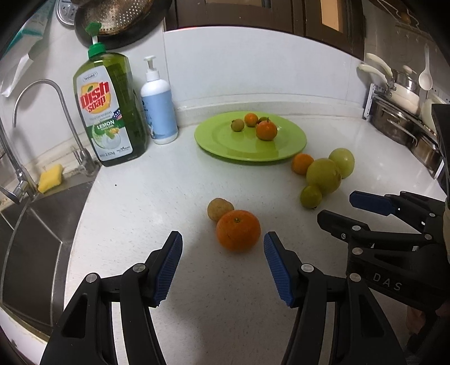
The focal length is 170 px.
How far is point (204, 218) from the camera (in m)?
0.201
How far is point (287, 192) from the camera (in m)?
0.225
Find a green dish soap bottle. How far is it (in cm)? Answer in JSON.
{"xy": [111, 109], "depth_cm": 22.6}
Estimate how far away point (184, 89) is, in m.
0.353
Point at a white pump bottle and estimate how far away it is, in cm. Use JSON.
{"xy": [158, 106], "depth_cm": 28.0}
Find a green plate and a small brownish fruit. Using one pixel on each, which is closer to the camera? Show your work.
Green plate: pixel (219, 146), depth ≈ 29.4 cm
Small brownish fruit: pixel (218, 207), depth ≈ 18.2 cm
Comparison: 18.2 < 29.4
Closer: small brownish fruit
